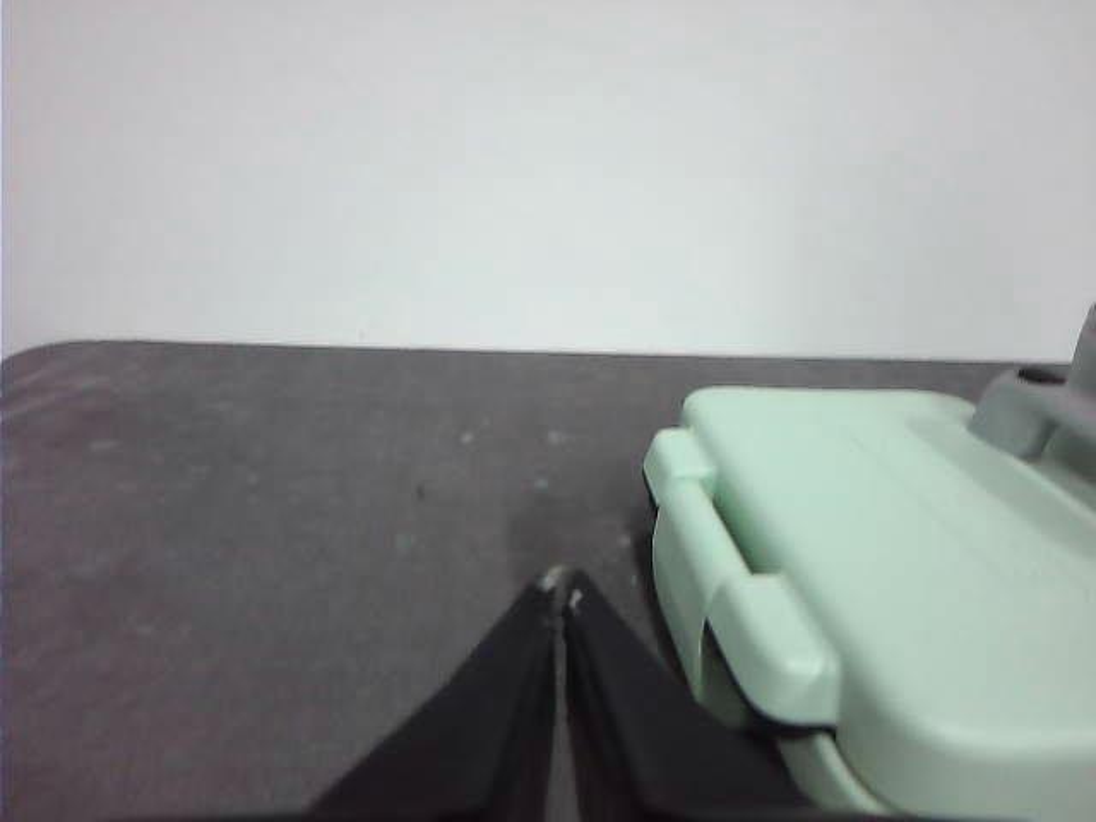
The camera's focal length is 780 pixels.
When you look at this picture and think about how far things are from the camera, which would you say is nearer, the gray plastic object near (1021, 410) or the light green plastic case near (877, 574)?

the light green plastic case

